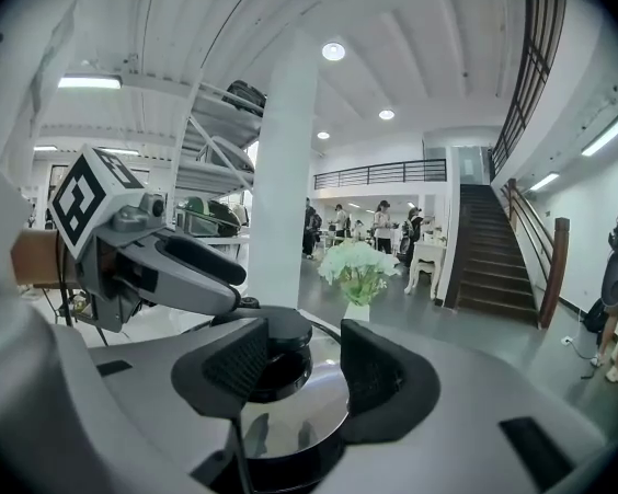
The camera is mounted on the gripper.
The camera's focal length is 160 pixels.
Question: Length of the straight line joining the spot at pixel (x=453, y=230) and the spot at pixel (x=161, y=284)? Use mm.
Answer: approx. 2491mm

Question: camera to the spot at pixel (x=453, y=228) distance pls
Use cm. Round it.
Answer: approx. 169cm

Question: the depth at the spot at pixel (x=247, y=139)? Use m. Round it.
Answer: approx. 1.28m

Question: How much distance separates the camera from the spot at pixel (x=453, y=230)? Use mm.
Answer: approx. 1693mm

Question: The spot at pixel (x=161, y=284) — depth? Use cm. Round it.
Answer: approx. 9cm

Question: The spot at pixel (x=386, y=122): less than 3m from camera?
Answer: no

